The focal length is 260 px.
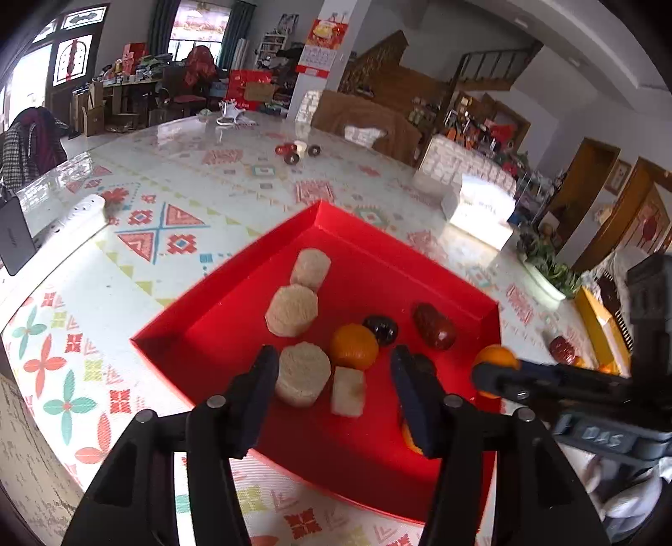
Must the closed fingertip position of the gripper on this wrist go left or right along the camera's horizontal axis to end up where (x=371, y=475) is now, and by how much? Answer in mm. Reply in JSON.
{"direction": "right", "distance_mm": 22}

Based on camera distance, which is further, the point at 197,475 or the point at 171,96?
the point at 171,96

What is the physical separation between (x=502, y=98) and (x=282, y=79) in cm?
378.7

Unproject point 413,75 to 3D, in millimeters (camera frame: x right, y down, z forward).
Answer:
(1301, -3474, 3144)

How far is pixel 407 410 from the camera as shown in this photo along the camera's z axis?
8.3 cm

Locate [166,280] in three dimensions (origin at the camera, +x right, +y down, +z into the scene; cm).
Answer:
(-14.2, -0.2, 18.4)

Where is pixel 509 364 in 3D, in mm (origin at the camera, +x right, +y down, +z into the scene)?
(114, 53, 135)

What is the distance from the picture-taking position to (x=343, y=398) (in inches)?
5.65

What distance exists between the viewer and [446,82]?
3271mm

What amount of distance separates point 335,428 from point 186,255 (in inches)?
7.61

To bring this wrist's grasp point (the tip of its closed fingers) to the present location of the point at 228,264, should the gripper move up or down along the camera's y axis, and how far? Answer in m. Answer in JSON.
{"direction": "up", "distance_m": 0.048}

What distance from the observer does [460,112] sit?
214.5 centimetres

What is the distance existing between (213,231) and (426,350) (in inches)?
9.31

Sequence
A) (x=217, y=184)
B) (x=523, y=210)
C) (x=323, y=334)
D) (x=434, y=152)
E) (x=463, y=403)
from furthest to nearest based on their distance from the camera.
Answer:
(x=523, y=210) → (x=434, y=152) → (x=217, y=184) → (x=323, y=334) → (x=463, y=403)

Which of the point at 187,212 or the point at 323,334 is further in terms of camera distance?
the point at 187,212

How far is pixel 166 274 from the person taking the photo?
0.188m

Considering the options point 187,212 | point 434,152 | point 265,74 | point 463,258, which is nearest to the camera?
point 187,212

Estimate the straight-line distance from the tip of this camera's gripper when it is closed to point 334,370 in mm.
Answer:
44

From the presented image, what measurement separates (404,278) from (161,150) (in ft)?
1.560

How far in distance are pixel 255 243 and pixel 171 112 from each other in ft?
11.055

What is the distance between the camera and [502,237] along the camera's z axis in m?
0.432

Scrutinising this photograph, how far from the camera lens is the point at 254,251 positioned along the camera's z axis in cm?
20.2

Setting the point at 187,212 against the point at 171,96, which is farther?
the point at 171,96

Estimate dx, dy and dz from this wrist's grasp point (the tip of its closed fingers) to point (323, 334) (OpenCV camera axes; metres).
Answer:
(-0.009, 0.004, 0.064)

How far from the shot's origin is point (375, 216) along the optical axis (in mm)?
366

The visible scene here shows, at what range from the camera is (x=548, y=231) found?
2665 millimetres

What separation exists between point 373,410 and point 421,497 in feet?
0.247
